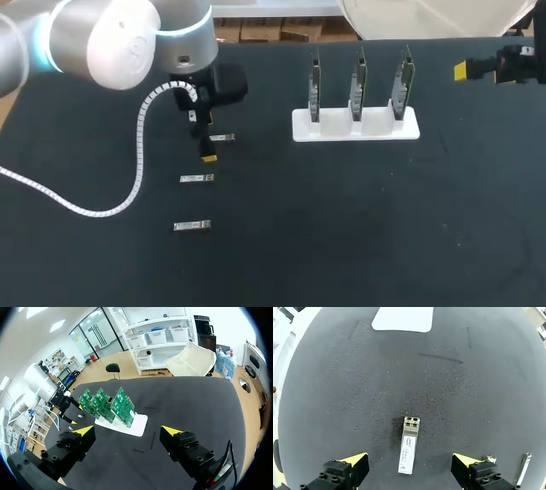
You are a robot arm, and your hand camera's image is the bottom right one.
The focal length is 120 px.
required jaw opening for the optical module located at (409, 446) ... 1.4 cm
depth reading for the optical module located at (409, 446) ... 10.6 cm
